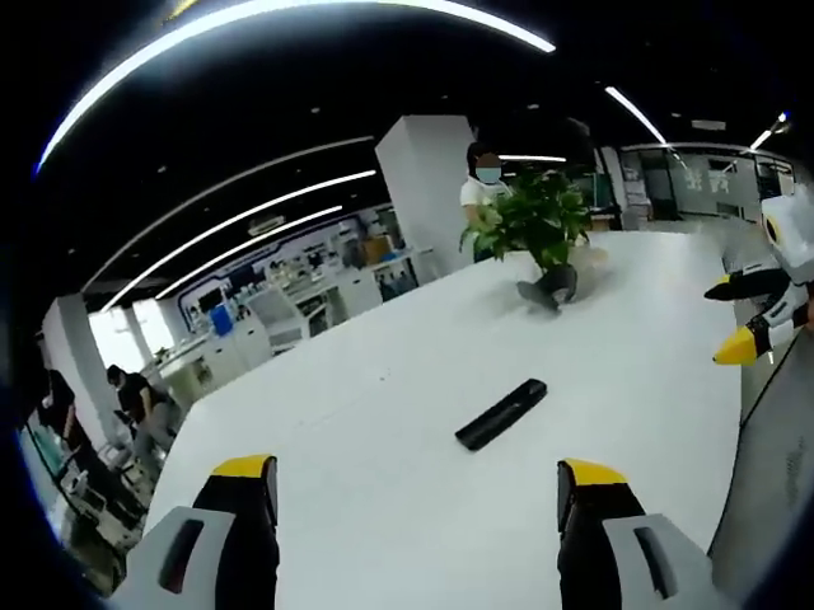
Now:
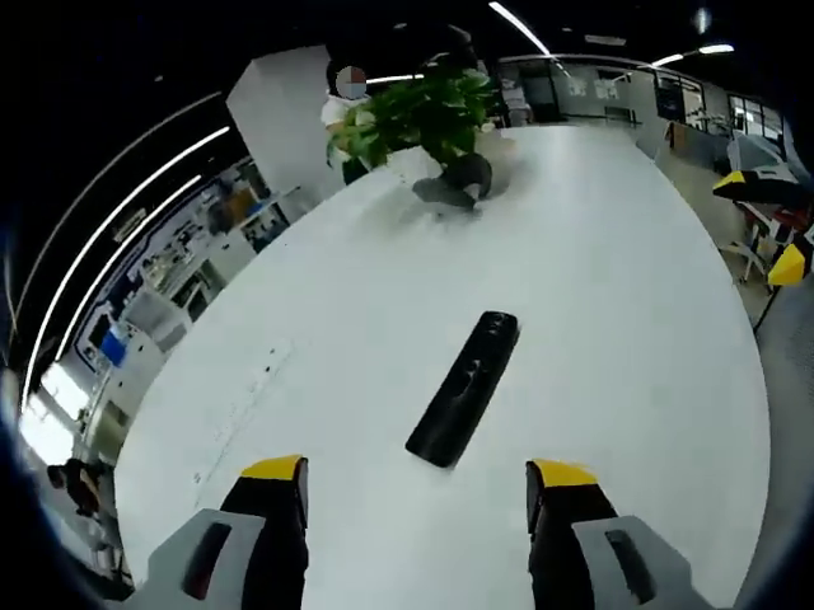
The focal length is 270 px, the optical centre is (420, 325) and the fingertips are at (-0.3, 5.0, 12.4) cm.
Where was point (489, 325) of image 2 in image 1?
[529, 387]
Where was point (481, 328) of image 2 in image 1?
[523, 387]
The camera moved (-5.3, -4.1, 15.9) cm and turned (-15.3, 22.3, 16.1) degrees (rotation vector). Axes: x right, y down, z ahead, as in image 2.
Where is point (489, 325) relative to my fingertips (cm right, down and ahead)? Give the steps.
In image 1: (529, 387)
Lens distortion: too large to triangulate
Depth by eye ≈ 24.2 cm
Right of the camera ≈ 6.3 cm
Down from the camera ≈ 0.1 cm
Offset = (right, down, depth) - fingertips = (6.3, 0.1, 24.2) - (-0.3, 5.0, 12.4) = (6.6, -4.9, 11.8) cm
If I closed now, would that point be between the fingertips? no
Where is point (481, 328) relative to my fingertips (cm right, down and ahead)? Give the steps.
In image 1: (523, 387)
Lens distortion: too large to triangulate
Depth by eye ≈ 24.4 cm
Right of the camera = (x - centre x) * depth / focal length = (481 - 420) * 24.4 / 270 = 5.5 cm
Down from the camera = (y - centre y) * depth / focal length = (328 - 325) * 24.4 / 270 = 0.3 cm
Offset = (right, down, depth) - fingertips = (5.5, 0.3, 24.4) - (-0.3, 5.0, 12.4) = (5.8, -4.7, 12.0) cm
If I closed now, would that point be between the fingertips? no
